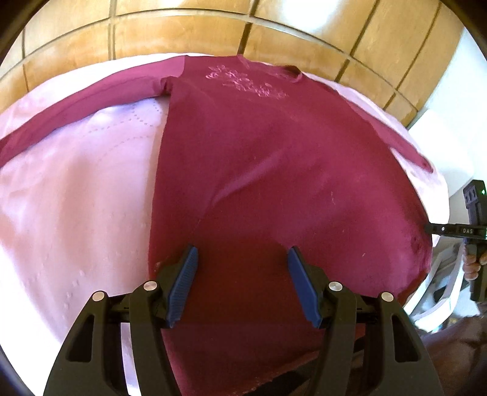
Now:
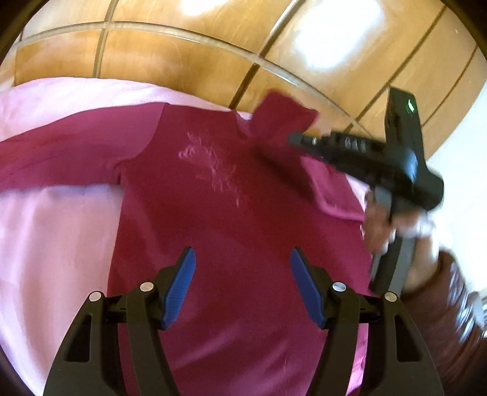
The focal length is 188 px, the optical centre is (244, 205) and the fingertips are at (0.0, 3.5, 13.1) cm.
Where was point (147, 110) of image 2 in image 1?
[171, 60]
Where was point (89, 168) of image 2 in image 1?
[136, 89]
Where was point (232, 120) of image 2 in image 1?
[242, 60]
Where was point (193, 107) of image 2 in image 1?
[208, 56]
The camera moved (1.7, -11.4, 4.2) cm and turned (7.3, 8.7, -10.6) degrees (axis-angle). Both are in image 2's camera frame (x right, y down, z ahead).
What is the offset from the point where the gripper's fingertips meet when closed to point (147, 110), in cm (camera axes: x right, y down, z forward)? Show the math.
Same point in image 1: (171, 60)
Lens distortion: too large to triangulate
Depth: about 21.1 cm
Right of the camera: about -13.4 cm
Down from the camera: about -13.1 cm
From the fingertips = (right, down, depth) - fingertips = (-13.4, -13.1, 21.1) - (0.0, 3.5, 13.1) = (-13.4, -16.6, 8.0) cm
Would the fingertips close on that exact spot? no
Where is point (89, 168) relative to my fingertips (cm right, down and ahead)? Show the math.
Same point in image 1: (136, 89)
Lens distortion: too large to triangulate
Depth: about 13.2 cm
Right of the camera: about -15.0 cm
Down from the camera: about -3.6 cm
From the fingertips = (right, down, depth) - fingertips = (-15.0, -3.6, 13.2) - (0.0, 3.5, 13.1) = (-15.0, -7.1, 0.1) cm
Would the fingertips close on that exact spot? no
